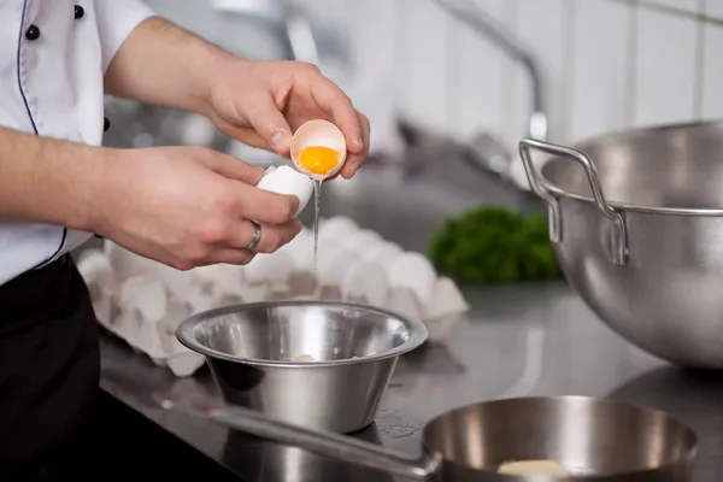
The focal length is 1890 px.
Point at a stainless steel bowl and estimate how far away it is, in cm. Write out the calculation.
Position in the image: (293, 335)
Edges: (180, 340), (418, 345)
Apparent span = √((418 - 180)² + (345 - 340)²) = 238 px
True span ≈ 18.9 cm
Distance = focal length × true span / apparent span = 1890 × 18.9 / 238 = 150.1 cm
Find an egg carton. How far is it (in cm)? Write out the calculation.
Position in the image: (274, 275)
Edges: (93, 300), (447, 278)
Apparent span = √((447 - 93)² + (300 - 278)²) = 355 px
True span ≈ 32.9 cm
Distance = focal length × true span / apparent span = 1890 × 32.9 / 355 = 175.2 cm
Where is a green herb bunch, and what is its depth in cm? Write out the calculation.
Position in the image: (494, 247)
Edges: (429, 245), (552, 251)
Apparent span = √((552 - 429)² + (251 - 245)²) = 123 px
True span ≈ 12.9 cm
Distance = focal length × true span / apparent span = 1890 × 12.9 / 123 = 198.2 cm
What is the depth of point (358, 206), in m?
2.450
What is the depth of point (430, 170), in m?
2.550
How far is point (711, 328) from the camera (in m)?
1.481
